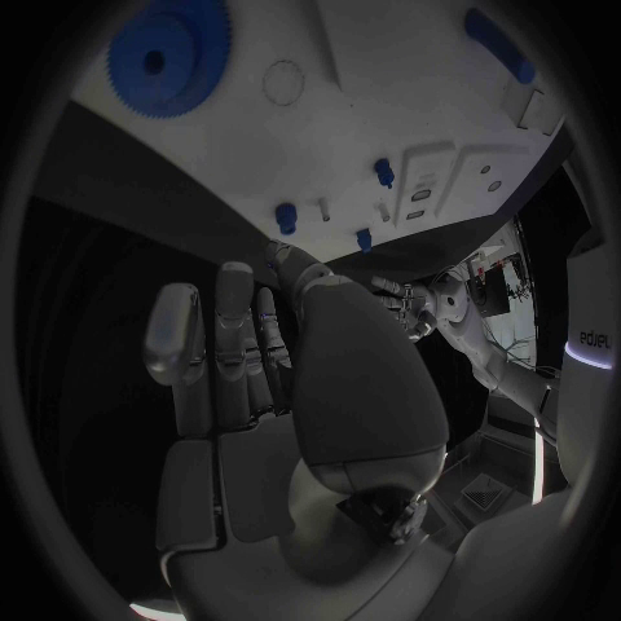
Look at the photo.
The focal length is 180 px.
Measured from the camera, the closer of point (316, 123) and point (421, 176) is point (316, 123).
From the lens, point (401, 199) is about 16cm away.
The straight-line distance between point (421, 176) and point (431, 149) is 3cm.
